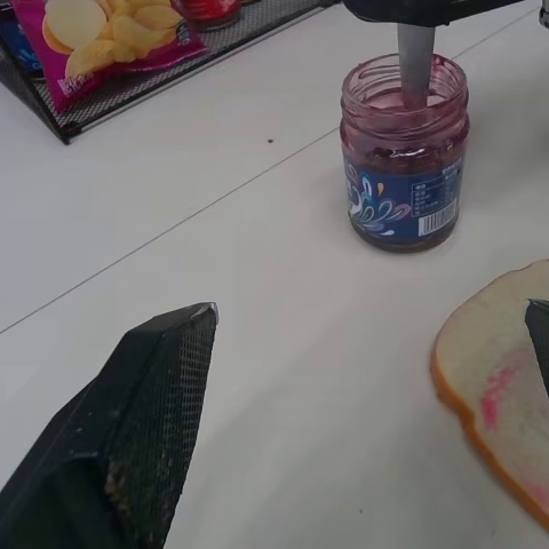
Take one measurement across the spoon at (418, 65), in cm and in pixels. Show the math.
Physical span ≈ 1.3 cm
Opposite edges: (399, 64), (431, 67)
Span in pixels = √((431 − 399)² + (67 − 64)²) = 32 px
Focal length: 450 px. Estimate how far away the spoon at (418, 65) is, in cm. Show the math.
Distance = focal length × physical span / span in pixels = 450 × 1.3 / 32 = 18.3 cm
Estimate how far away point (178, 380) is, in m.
0.079
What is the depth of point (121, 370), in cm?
6.8
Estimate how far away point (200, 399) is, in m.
0.093
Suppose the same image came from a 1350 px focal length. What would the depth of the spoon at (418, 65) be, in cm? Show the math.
Distance = focal length × physical span / span in pixels = 1350 × 1.3 / 32 = 54.8 cm
